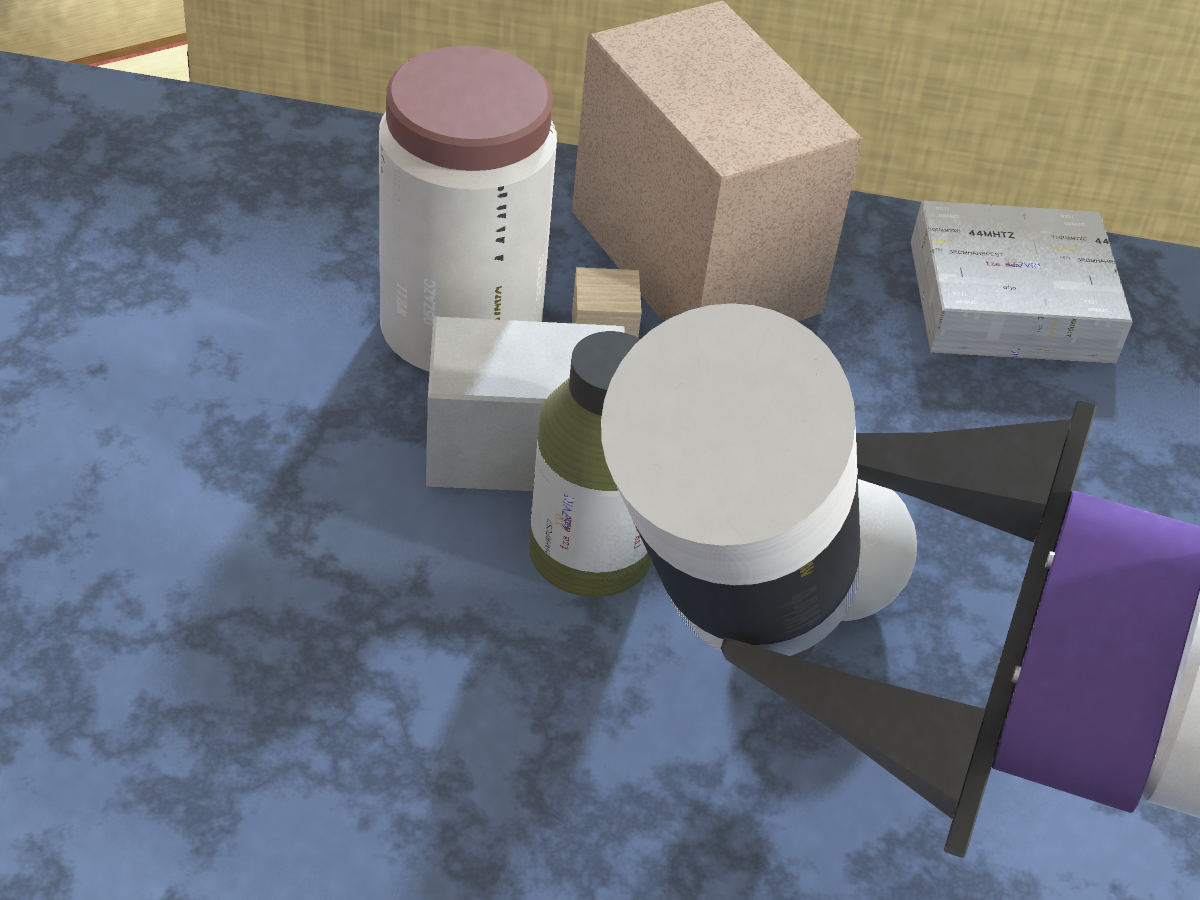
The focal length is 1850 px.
Relative to the camera, the block at pixel x=607, y=298 is deeper than the bottle at pixel x=740, y=473 by 35 cm.
The distance of the bottle at pixel x=740, y=473 from the box at pixel x=711, y=165 is about 32 cm.
The camera sees the spot at x=416, y=73 at a depth of 71 cm.
Between the spot at x=822, y=742 and the spot at x=366, y=186, the one more in the foreground is the spot at x=822, y=742.
In the depth comparison of the spot at x=709, y=651 and the spot at x=545, y=313, the closer one is the spot at x=709, y=651.
The distance of the block at pixel x=607, y=298 from the spot at x=545, y=313 is about 4 cm.
The camera's distance to the spot at x=1032, y=657 comes out to 51 cm.
